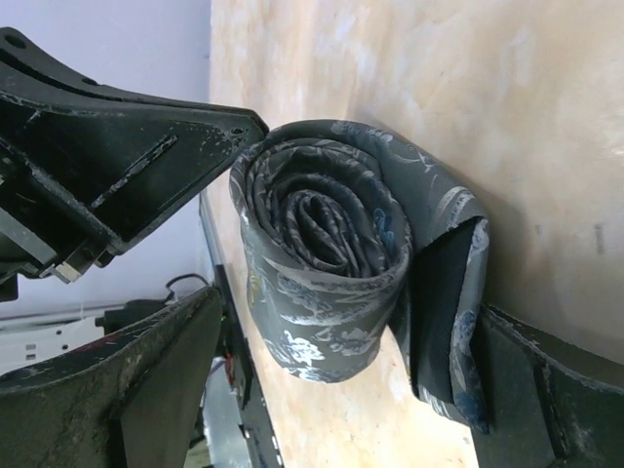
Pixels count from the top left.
### In this picture, how far from the camera is pixel [381, 402]? Tell me briefly.
207 mm, roughly.

### How far back from the lens is pixel [196, 324]? Tell me briefly.
Around 124 mm.

### Could you estimate how much farther pixel [528, 42] is from the camera than pixel [514, 404]? Tell me briefly.
Pixel [528, 42] is 22 mm farther back.

### what's the real distance pixel [514, 404] to pixel [528, 42]
Tell me briefly.
Best guess: 95 mm.

### Estimate the real-world distance between pixel [115, 132] and pixel [372, 40]. Tell me briefly.
Around 117 mm.

### Pixel [375, 290] is how far from pixel [381, 402]? Tell me briefly.
~100 mm

### Which is at less depth: pixel [115, 132] or pixel [375, 290]? Tell me briefly.
Pixel [375, 290], it seems.

